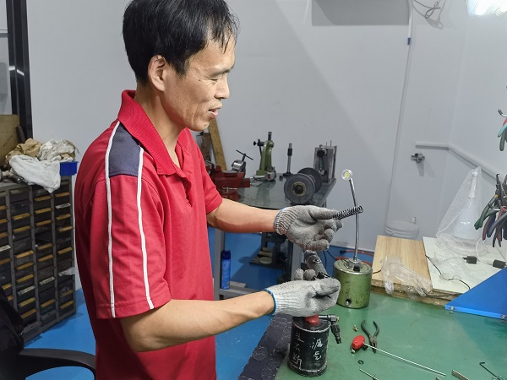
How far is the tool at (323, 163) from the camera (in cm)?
333.7
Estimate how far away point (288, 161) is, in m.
3.44
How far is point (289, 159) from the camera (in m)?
3.44
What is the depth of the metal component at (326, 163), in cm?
333.7
